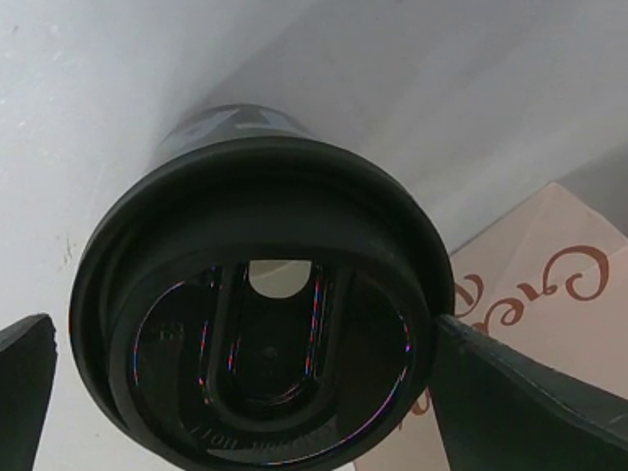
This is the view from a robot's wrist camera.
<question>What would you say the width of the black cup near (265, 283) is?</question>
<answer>3.0 inches</answer>
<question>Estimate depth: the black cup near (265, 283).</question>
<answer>5.0 inches</answer>
